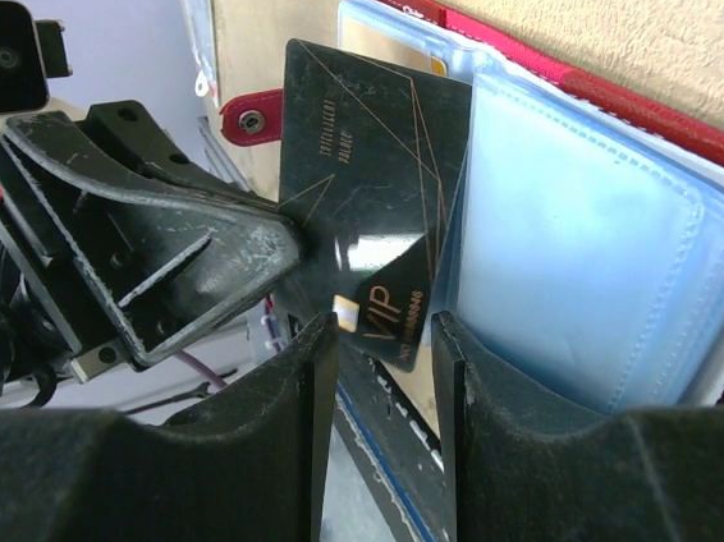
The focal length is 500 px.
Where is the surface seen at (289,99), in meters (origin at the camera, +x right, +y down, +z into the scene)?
(-0.019, -0.047, 0.137)

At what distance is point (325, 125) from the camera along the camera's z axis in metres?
0.134

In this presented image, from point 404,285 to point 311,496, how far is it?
65mm

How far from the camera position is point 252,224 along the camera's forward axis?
15.4 cm

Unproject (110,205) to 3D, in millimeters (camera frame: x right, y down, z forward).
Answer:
(-92, -24, 188)

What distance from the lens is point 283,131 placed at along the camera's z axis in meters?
0.143

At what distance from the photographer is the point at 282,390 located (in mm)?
87

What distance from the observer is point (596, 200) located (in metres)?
0.082

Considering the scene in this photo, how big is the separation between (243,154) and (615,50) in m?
0.412

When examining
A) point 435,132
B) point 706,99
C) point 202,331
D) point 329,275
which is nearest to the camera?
point 706,99

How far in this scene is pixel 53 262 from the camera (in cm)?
18.7

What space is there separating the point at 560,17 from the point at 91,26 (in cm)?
62.7

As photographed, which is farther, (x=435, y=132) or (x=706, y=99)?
(x=435, y=132)

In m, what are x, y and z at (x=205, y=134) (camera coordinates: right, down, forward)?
(-0.202, -0.177, 0.659)

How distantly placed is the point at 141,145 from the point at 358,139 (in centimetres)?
11.0

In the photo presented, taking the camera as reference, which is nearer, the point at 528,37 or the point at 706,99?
the point at 706,99

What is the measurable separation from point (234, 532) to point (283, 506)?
0.035ft

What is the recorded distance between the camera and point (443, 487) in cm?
20.7

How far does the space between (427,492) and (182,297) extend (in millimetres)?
138

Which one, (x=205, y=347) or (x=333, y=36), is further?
(x=205, y=347)

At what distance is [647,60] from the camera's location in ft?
0.247

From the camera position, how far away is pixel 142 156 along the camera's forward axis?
7.61 inches

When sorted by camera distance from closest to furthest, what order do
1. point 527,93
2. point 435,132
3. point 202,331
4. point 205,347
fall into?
point 527,93, point 435,132, point 202,331, point 205,347
